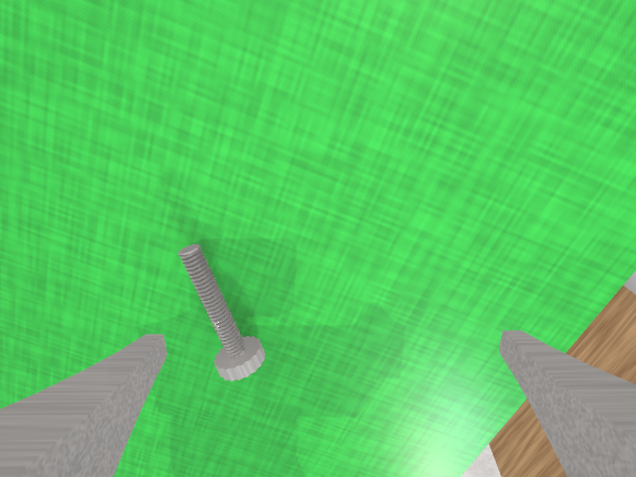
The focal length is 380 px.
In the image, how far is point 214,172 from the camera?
19.5 cm

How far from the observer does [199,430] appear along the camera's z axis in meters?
0.271

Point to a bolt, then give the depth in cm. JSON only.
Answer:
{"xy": [236, 349], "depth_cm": 21.5}

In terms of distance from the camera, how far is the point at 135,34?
172 mm

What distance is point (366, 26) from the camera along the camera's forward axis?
0.164 meters

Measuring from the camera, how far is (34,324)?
0.243 m

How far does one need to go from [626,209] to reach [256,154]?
7.33 inches

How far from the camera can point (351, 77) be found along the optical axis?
17.2 cm

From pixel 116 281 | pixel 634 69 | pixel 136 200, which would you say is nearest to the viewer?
pixel 634 69

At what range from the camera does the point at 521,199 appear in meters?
0.188

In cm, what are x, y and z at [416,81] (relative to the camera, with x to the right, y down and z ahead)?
(4.5, -7.1, 17.1)

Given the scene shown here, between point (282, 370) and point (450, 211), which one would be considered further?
point (282, 370)

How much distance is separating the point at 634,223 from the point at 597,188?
2.9cm

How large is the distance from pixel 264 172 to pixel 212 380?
0.485 feet

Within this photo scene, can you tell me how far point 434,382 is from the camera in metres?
0.238

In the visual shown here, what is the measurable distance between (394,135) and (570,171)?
0.285 feet

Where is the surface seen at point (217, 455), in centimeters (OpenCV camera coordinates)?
(-7.6, 16.3, 28.1)

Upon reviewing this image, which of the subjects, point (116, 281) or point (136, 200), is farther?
point (116, 281)
